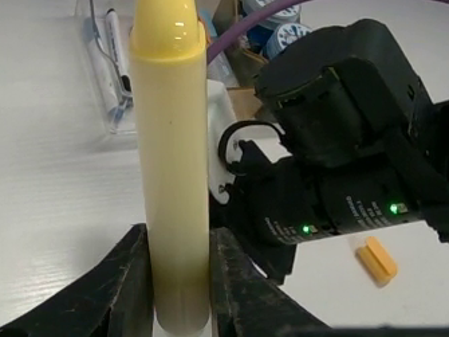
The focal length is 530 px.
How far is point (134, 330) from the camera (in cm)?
7.6
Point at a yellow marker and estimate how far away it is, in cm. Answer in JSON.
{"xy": [168, 36], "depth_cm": 8.8}
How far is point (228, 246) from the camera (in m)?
0.123
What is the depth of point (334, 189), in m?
0.295
